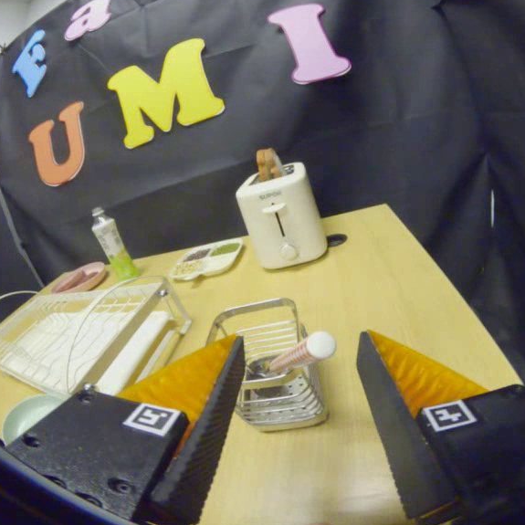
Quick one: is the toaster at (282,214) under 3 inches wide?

No

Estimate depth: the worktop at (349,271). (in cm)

43.6 centimeters

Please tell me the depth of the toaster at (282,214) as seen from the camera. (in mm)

457 millimeters

